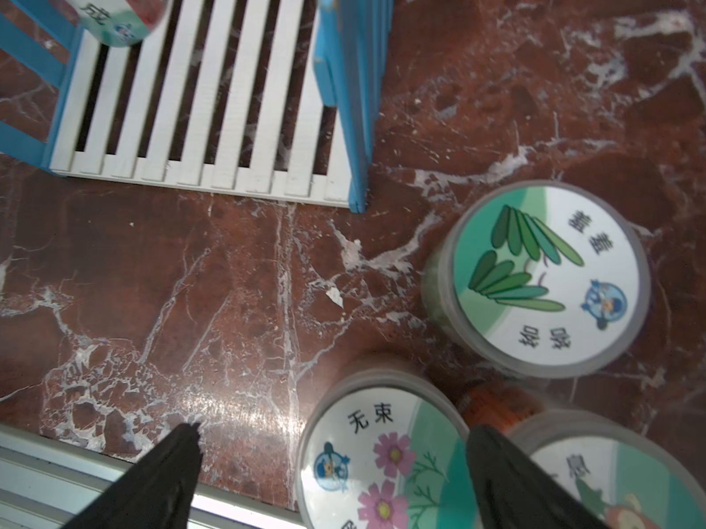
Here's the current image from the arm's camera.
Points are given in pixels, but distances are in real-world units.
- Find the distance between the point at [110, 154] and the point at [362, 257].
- approximately 23.6 cm
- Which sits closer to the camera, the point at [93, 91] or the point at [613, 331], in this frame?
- the point at [613, 331]
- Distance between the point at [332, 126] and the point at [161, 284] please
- approximately 19.0 cm
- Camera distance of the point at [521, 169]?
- approximately 23.4 cm
